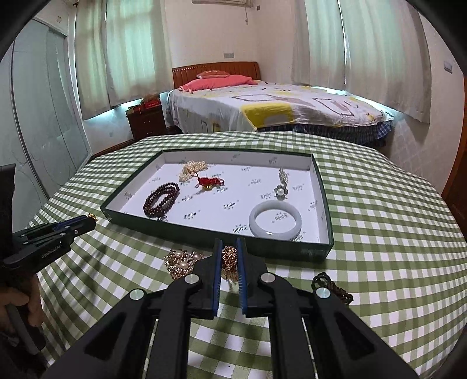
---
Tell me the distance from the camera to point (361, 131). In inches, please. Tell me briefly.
Somewhere near 32.6 inches.
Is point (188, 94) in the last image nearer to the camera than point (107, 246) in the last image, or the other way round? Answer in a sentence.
It looks like point (107, 246) in the last image is nearer.
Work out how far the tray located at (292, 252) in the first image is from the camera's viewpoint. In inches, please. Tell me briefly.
Roughly 6.8 inches.
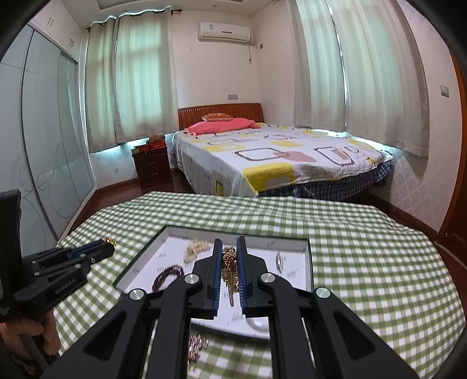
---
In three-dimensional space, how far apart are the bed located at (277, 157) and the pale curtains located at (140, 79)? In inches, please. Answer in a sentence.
My estimate is 89.7 inches.
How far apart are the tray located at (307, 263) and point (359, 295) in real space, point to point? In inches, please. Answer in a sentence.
It comes to 4.9 inches.
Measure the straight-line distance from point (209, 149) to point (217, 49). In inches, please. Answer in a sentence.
The distance is about 91.4 inches.
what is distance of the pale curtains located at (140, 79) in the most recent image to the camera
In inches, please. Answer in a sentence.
It's 70.8 inches away.
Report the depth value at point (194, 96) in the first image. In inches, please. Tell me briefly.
Looks like 45.9 inches.
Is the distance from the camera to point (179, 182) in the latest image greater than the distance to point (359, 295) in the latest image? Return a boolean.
True
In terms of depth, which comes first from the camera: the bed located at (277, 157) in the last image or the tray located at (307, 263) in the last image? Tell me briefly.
The tray, I think.
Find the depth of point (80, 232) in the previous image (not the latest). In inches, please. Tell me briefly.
6.4 inches or so.
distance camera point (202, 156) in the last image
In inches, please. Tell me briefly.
Roughly 41.3 inches.
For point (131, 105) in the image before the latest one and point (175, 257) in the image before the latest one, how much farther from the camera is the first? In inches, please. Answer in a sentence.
Point (131, 105) in the image before the latest one is 68.6 inches farther back.
